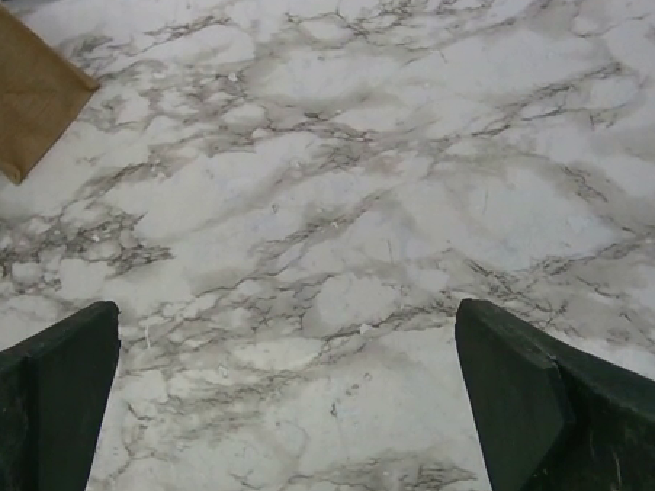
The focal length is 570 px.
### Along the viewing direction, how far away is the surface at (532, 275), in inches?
16.7 in from the camera.

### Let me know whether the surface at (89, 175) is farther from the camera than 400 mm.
yes

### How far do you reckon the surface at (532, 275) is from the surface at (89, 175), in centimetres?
I get 42.9 cm.

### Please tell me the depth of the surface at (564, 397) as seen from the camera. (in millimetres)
It's roughly 91 mm from the lens.

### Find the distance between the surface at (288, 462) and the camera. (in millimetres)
433 mm.

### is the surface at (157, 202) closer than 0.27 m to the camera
no

